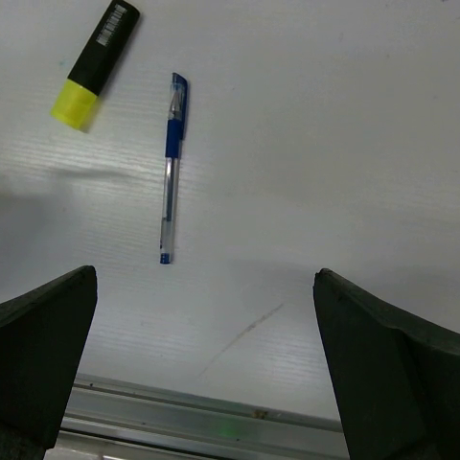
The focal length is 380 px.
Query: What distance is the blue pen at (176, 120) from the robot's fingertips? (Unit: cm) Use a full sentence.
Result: The blue pen is located 17.5 cm from the end effector's fingertips.
